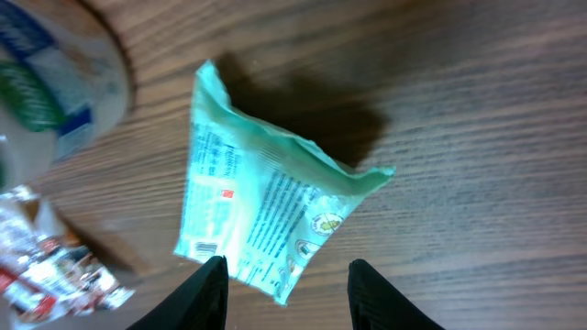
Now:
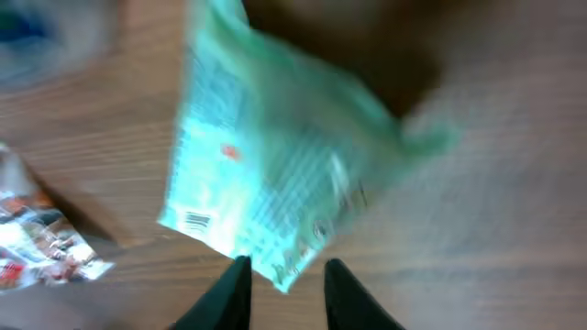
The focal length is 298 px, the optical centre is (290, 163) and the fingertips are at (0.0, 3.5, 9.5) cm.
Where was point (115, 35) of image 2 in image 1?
[129, 111]
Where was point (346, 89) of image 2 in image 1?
[308, 149]
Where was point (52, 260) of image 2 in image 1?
[82, 292]
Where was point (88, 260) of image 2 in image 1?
[113, 290]
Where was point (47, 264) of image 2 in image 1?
[76, 296]
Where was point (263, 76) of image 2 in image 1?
[249, 144]
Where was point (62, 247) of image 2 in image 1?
[91, 279]
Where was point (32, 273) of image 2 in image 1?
[62, 305]
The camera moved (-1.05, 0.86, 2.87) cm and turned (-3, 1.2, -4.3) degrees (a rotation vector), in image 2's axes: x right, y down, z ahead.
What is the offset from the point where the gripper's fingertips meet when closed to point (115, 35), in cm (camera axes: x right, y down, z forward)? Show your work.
Match in image 1: (129, 111)
Lens distortion: small
Without the rotation = (129, 111) rotated by (3, -1.2, 4.3) degrees = (124, 82)
Disparity in y = 82 - 35 = 47 px
Pixels from centre = 82 - 163 = -81 px
Depth = (focal length * move down - pixels from centre * move ahead) / disparity = (298 * 0.86 - (-81) * 2.87) / 47 = (256.28 - (-232.47)) / 47 = 488.75 / 47 = 10.4 cm
Right of the camera = (x - centre x) * depth / focal length = (115 - 290) * 10.4 / 298 = -6.1 cm
Down from the camera = (y - centre y) * depth / focal length = (35 - 163) * 10.4 / 298 = -4.5 cm
From the fingertips = (right, down, depth) - fingertips = (-6.1, -4.5, 10.4) - (0.0, 3.5, 9.5) = (-6.1, -8.0, 0.9) cm
Would closing now pinch that exact spot? no
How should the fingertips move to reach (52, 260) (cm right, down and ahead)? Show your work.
Match in image 1: (82, 292)
Lens distortion: small
Without the rotation = (82, 292) rotated by (3, -1.2, 4.3) degrees = (68, 260)
Disparity in x = 68 - 52 = 16 px
Pixels from centre = 68 - 290 = -222 px
Depth = (focal length * move right - pixels from centre * move ahead) / disparity = (298 * (-1.05) - (-222) * 2.87) / 16 = (-312.9 - (-637.14)) / 16 = 324.24 / 16 = 20.3 cm
Right of the camera ≈ -16.4 cm
Down from the camera ≈ 6.7 cm
From the fingertips = (right, down, depth) - fingertips = (-16.4, 6.7, 20.3) - (0.0, 3.5, 9.5) = (-16.4, 3.2, 10.8) cm
Would closing now pinch that exact spot? no
